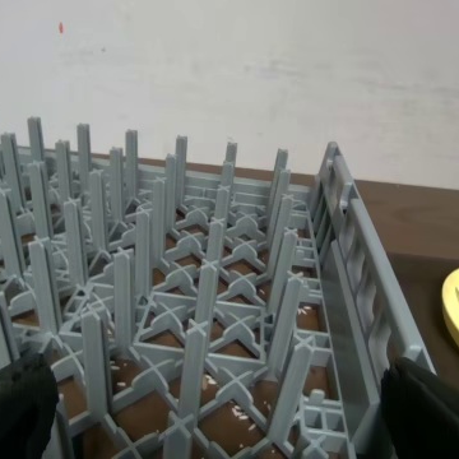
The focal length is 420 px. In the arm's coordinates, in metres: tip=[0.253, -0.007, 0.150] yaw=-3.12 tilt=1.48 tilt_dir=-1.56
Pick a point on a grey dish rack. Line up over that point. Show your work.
Grey dish rack: pixel (35, 274)
Spot straight below the gripper: below the image
Gap right in the image ≈ -0.107 m
Gap up in the image ≈ 0.149 m
Image right, in the arm's axes = (cos(yaw), sin(yaw)) = (cos(-3.12), sin(-3.12)) = (-1.000, -0.022)
Image up, in the arm's axes = (-sin(yaw), cos(yaw)) = (0.022, -1.000)
Move = gap right · image right + gap up · image up = -0.107 · (-1.000, -0.022) + 0.149 · (0.022, -1.000) = (0.110, -0.147) m
New position = tip + move = (0.253, -0.007) + (0.110, -0.147) = (0.363, -0.154) m
Distance to move = √(0.110² + (-0.147)²) = 0.184 m
Lined up to begin with (within 0.02 m)? 0.184 ≥ 0.02, so no
